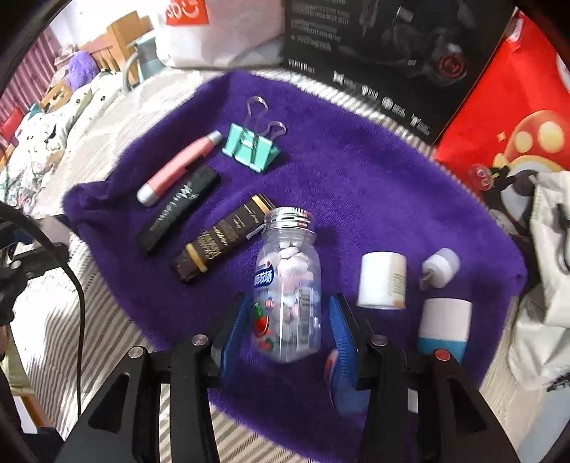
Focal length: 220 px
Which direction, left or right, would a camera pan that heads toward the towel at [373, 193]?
Right
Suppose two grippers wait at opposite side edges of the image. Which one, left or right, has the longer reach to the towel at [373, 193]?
Left
